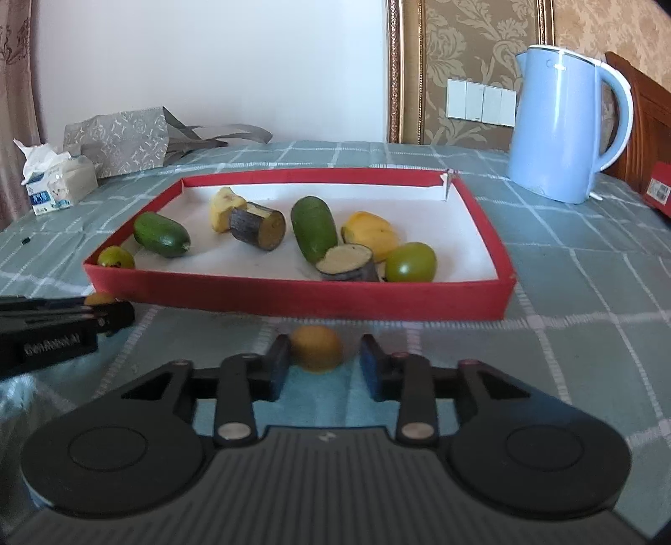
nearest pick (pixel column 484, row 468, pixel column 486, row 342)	pixel column 484, row 468
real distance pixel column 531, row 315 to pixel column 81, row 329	27.1 cm
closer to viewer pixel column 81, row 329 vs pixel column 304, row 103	pixel column 81, row 329
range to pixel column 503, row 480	3.8 cm
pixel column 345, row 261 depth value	18.5 cm
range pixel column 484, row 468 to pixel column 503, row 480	0.5 cm
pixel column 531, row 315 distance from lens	18.3 cm
